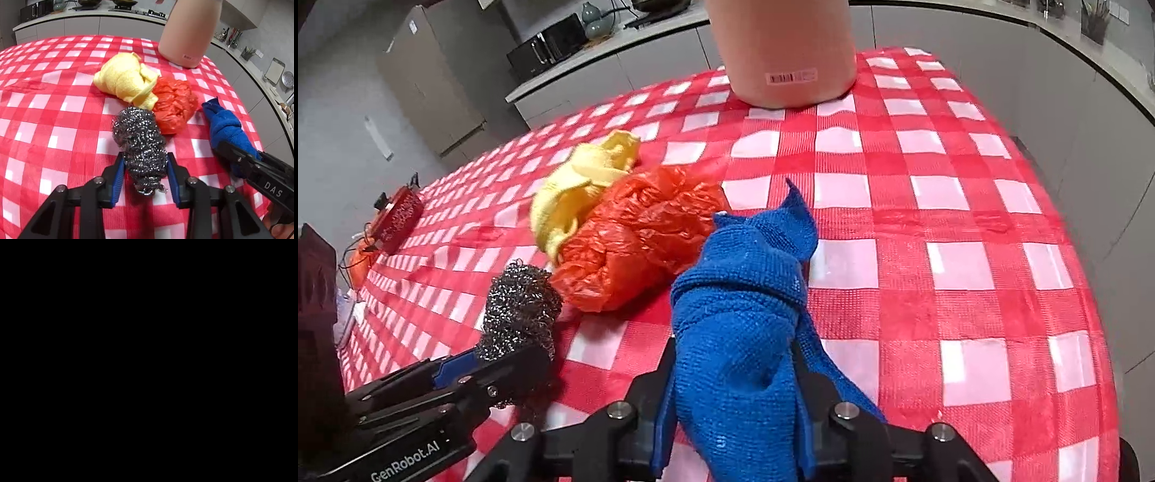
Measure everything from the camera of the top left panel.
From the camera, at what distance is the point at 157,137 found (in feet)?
0.35

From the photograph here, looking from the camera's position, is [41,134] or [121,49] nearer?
[41,134]

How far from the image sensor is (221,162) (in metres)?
0.17

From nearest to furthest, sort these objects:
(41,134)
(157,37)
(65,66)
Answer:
(41,134) → (65,66) → (157,37)

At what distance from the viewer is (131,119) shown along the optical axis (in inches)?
4.27

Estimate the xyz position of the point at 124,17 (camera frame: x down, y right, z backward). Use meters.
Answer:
(-1.108, -0.236, -1.058)

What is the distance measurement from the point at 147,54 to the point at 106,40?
13.6cm

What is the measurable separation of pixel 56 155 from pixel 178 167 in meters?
0.13

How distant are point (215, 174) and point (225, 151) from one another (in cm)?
4.2

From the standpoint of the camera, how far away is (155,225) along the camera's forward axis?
10.0 cm

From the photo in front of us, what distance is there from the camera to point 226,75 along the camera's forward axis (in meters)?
1.43

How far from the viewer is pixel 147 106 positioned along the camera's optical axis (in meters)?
0.14

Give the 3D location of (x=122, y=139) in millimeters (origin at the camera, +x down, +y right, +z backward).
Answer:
(17, -21, -106)

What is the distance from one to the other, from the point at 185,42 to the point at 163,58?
7.6 centimetres

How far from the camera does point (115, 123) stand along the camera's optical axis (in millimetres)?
113

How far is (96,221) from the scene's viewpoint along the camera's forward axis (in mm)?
43

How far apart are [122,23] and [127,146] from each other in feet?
4.88

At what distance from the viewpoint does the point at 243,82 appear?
1162 millimetres

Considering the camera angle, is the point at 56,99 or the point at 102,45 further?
the point at 102,45

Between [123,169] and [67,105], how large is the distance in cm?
12.5

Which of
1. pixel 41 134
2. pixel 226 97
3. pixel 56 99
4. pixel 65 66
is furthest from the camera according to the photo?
pixel 226 97

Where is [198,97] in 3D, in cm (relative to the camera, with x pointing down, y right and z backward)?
(-4.6, 10.6, -24.6)

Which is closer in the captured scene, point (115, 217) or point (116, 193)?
point (116, 193)
